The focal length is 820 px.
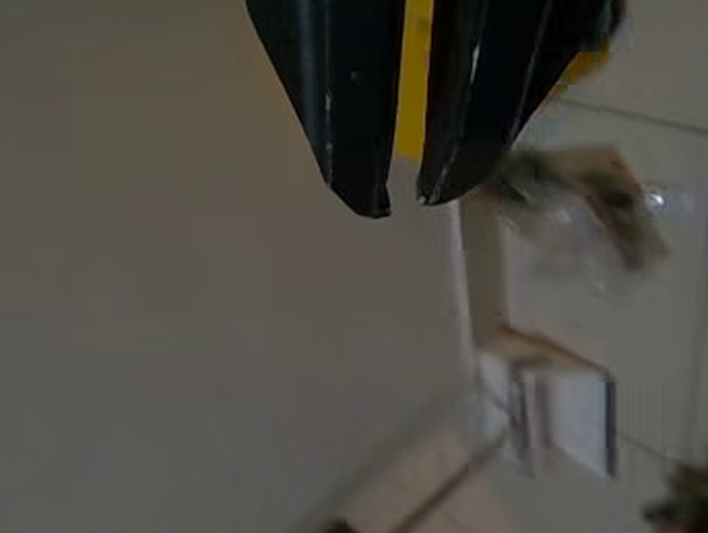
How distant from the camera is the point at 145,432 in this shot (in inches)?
35.62

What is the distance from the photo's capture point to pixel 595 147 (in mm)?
1070

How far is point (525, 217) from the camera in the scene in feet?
3.935

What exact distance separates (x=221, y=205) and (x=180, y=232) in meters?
0.058

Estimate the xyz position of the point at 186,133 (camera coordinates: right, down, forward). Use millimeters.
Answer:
(-176, -139, 863)

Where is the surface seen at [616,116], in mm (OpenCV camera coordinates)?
(325, -185, 1030)

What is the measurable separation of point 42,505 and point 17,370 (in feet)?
0.490

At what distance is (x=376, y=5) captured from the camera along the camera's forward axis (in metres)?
0.074

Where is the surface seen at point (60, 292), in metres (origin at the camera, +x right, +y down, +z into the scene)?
(-0.296, 0.026, 0.821)

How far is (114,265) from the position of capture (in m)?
0.847

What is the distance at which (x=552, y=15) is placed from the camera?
7.8cm

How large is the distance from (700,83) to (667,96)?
4.1 centimetres

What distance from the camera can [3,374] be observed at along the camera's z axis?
799 millimetres

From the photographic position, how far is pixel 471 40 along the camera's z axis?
0.080 meters

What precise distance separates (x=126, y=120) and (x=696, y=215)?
0.685 m

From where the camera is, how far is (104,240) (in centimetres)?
83.7

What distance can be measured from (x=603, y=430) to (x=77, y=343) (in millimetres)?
871
